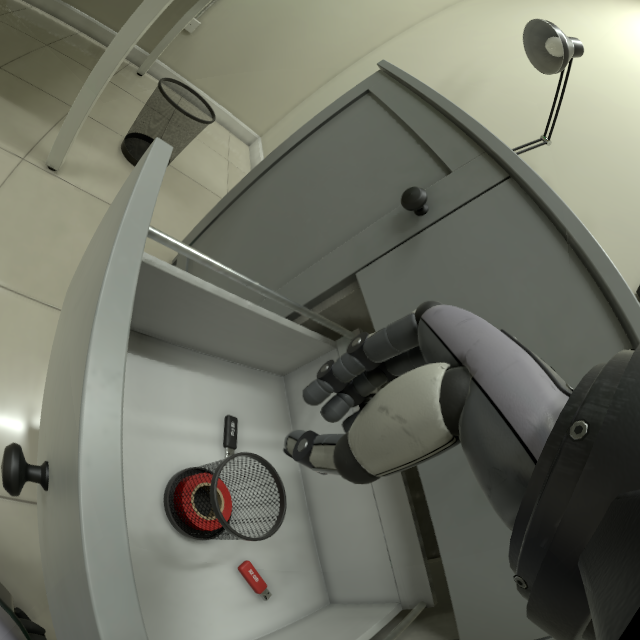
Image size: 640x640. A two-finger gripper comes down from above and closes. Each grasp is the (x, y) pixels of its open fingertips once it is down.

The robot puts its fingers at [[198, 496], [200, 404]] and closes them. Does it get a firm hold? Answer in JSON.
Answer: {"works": false, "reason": "finger_hits_object"}

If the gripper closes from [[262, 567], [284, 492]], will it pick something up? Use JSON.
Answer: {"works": false, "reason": "slips"}

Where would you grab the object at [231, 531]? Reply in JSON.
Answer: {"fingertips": [[223, 454], [243, 544]]}

